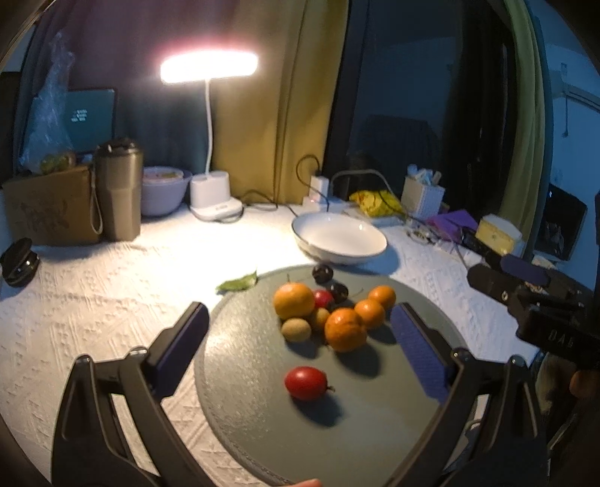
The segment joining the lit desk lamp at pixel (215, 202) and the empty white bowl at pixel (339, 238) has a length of 27.1 cm.
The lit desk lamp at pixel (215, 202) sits 47.0 cm from the camera.
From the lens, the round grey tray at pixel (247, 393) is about 15.7 cm away.
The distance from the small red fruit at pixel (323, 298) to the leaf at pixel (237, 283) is 11.0 cm.
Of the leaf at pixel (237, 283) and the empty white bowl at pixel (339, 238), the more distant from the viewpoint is the empty white bowl.
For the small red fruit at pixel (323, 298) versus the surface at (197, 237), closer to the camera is the small red fruit at pixel (323, 298).
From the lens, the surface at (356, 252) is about 39.8 cm away.
